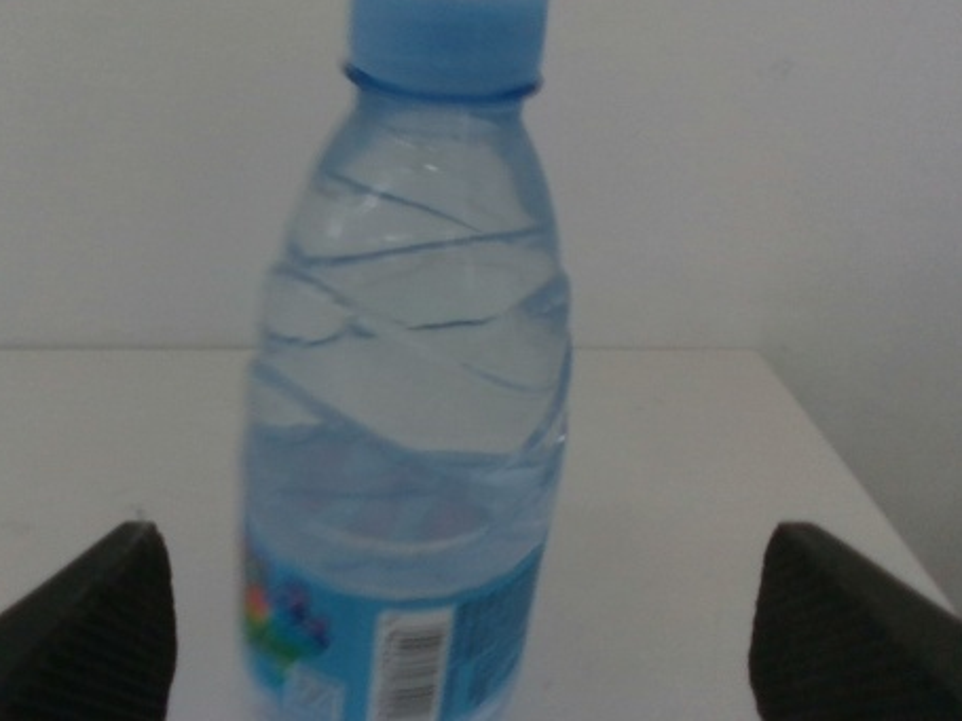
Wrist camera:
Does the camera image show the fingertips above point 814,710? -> Yep.
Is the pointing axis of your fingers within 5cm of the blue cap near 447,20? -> Nope
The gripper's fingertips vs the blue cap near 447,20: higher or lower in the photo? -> The gripper's fingertips are lower in the photo.
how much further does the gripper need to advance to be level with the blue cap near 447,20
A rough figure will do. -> Something like 0.10m.
